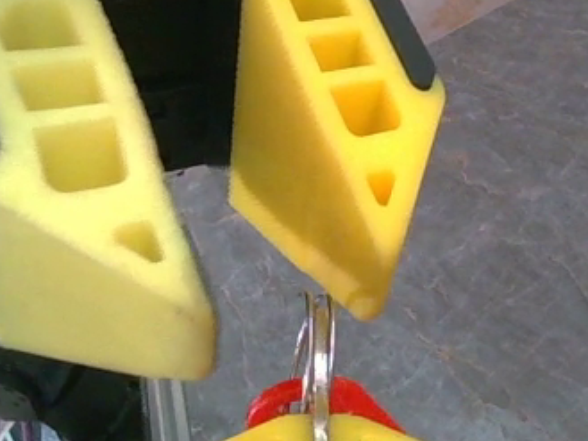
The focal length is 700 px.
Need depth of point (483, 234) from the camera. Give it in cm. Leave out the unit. 50.9
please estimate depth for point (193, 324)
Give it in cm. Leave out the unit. 8.8
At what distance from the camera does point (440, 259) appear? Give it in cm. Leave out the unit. 51.2
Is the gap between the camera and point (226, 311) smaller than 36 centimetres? No.
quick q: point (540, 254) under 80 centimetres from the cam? Yes.
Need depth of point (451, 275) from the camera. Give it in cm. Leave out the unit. 49.9
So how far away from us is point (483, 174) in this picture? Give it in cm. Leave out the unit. 54.9
